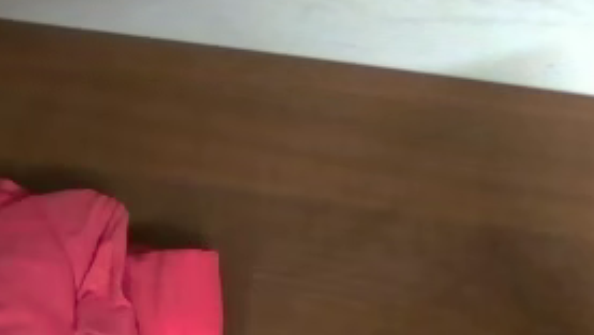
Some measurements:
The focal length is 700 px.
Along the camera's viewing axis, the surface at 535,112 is 64 centimeters out.
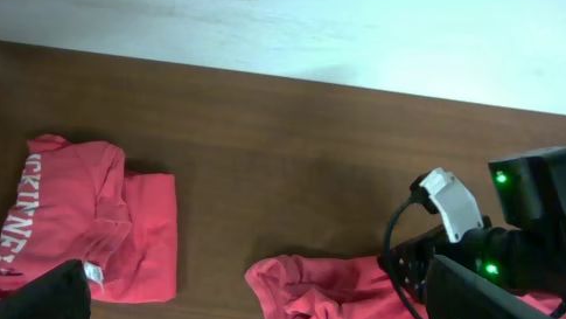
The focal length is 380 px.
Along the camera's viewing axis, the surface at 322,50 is 60 centimeters out.
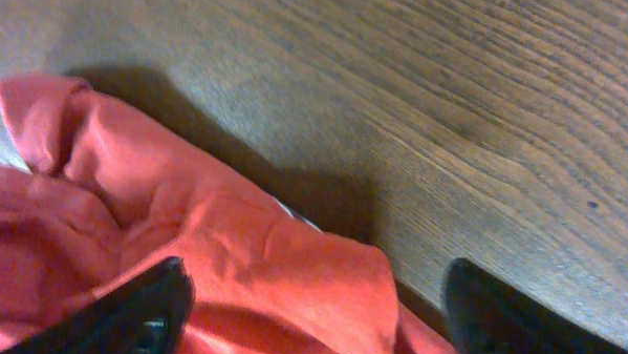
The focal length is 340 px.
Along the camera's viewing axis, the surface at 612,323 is 12 centimeters out.
